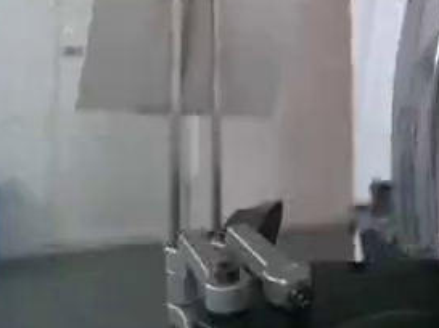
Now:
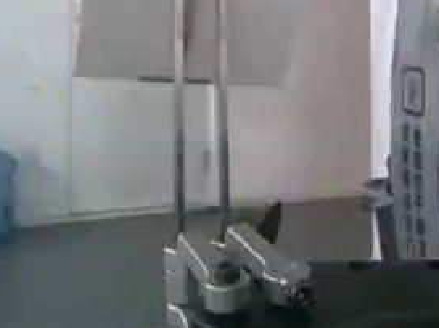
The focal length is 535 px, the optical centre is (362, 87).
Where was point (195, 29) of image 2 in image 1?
[190, 63]
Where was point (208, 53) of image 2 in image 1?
[203, 85]
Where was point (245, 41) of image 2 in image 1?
[236, 73]
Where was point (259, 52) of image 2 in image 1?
[249, 83]
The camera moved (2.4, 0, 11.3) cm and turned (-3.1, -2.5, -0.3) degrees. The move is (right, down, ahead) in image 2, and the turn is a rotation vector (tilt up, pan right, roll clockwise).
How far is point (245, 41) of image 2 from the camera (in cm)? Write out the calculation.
Match in image 1: (236, 73)
Lens distortion: small
Corrected for the turn = (236, 73) rotated by (3.1, 2.5, 0.3) degrees = (260, 44)
Disparity in x = 260 - 245 = 15 px
Pixels from centre = 260 - 362 = -102 px
Depth = (focal length × move right - pixels from centre × move ahead) / disparity = (535 × 2.4 - (-102) × 11.3) / 15 = (1284 - (-1152.6)) / 15 = 2436.6 / 15 = 162.4 cm
